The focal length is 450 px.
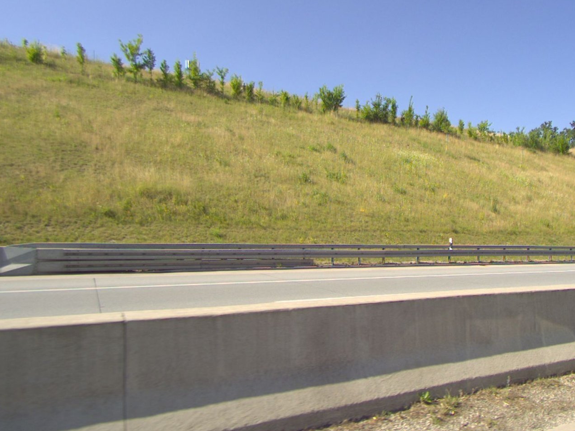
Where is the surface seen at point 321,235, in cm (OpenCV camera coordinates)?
(166, 92, 2153)

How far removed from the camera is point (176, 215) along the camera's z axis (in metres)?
20.2

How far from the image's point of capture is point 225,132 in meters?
31.9

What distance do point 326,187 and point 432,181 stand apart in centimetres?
1131

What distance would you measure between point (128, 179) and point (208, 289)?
13584 millimetres

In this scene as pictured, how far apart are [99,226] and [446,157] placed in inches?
1363

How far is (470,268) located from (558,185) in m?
33.8

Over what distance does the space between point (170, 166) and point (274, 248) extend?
10117 mm

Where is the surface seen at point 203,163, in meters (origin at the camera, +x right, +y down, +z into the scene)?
(-4.63, -2.81, 26.16)

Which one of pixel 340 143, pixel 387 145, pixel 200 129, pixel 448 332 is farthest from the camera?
pixel 387 145

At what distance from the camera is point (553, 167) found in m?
52.0

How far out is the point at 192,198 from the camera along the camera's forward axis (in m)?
21.4

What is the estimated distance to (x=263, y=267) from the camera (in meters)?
15.9

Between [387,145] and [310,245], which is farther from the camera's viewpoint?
[387,145]

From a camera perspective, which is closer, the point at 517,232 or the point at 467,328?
the point at 467,328

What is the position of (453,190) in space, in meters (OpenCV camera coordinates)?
(12.78, -1.87, 33.05)

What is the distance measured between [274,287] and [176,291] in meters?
2.10

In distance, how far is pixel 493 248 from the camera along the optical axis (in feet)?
73.4

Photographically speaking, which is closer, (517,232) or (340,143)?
(517,232)

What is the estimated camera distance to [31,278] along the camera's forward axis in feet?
38.6

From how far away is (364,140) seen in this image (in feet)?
136

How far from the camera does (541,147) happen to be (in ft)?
212

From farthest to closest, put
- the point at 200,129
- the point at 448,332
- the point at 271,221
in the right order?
1. the point at 200,129
2. the point at 271,221
3. the point at 448,332
